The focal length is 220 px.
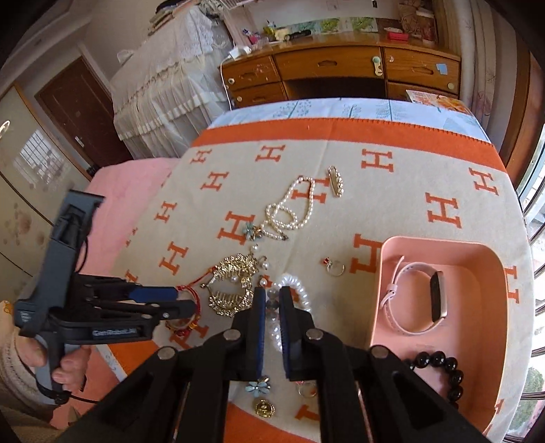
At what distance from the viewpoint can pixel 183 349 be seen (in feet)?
0.656

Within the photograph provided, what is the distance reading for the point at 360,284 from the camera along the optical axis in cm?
18.4

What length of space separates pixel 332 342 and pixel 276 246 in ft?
0.569

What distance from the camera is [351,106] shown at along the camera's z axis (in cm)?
37.4

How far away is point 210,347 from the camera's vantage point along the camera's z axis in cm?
6.8

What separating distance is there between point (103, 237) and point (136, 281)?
24.89 inches

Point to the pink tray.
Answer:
[493,276]

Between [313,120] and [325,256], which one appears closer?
[325,256]

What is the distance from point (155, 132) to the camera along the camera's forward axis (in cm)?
143.5

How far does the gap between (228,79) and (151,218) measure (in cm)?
98.9

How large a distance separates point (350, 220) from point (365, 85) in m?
0.865

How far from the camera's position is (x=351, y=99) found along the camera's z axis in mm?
395

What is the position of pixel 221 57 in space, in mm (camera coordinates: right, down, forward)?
(-310, -1022, 1001)

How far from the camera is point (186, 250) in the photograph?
0.939 ft

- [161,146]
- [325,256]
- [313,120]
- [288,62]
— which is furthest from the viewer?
[161,146]

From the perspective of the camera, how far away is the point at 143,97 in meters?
1.232

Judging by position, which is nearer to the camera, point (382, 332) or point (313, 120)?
point (382, 332)

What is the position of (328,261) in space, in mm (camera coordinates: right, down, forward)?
(56, 40, 208)
